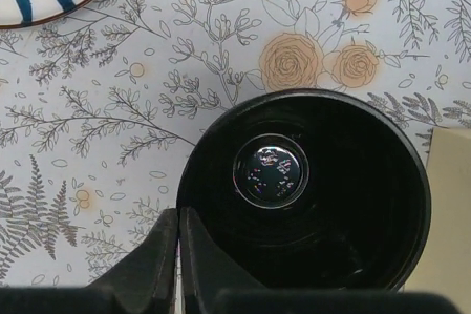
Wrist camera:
- How much distance separates the camera from the round dark cup?
- about 22.4cm
- Should the end effector go left or right so it's aligned with the round dark cup?
- right
